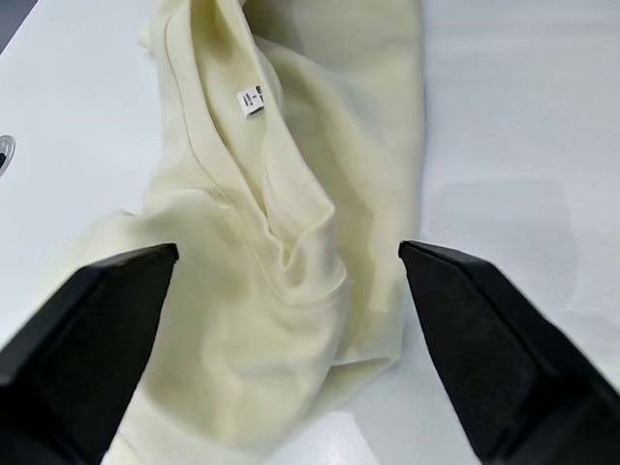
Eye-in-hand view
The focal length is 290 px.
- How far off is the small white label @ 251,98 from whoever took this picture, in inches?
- Depth: 5.8 in.
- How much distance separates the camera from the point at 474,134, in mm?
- Depth: 161 mm.
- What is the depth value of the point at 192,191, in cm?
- Close to 15.2 cm.
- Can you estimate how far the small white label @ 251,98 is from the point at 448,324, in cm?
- I get 13.6 cm.
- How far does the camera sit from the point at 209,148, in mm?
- I'd estimate 158 mm.
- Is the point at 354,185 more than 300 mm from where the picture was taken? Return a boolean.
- False
